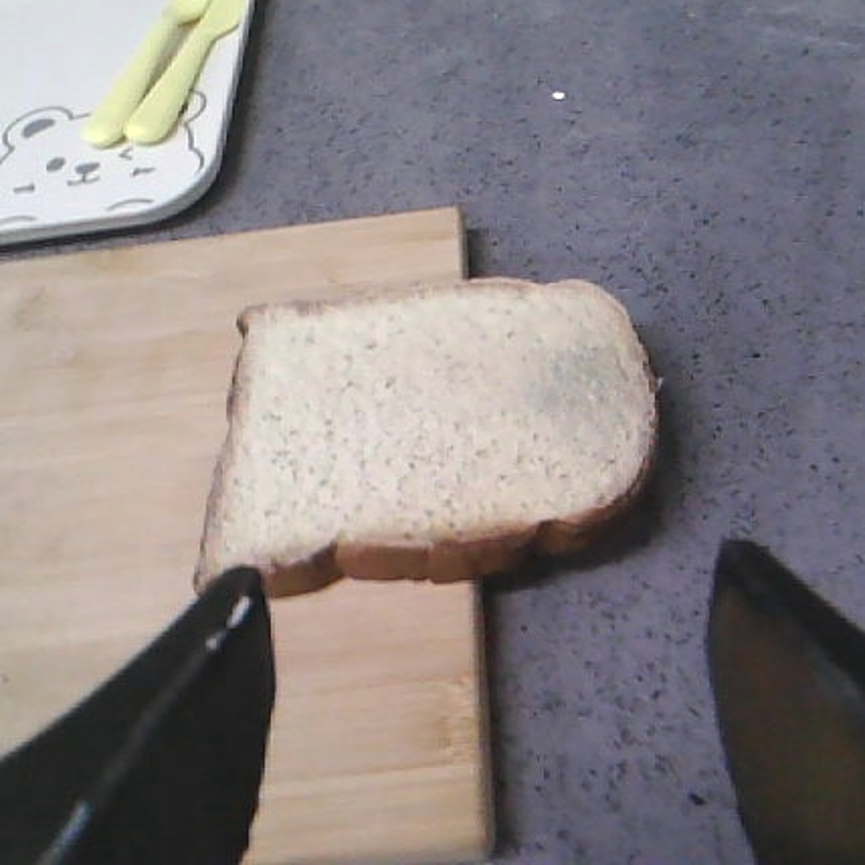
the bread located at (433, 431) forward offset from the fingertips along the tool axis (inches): 7.1
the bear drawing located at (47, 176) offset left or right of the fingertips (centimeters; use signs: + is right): -21.2
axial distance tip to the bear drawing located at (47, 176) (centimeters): 38.0
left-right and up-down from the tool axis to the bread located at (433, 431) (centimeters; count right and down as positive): (-1.8, 5.8)
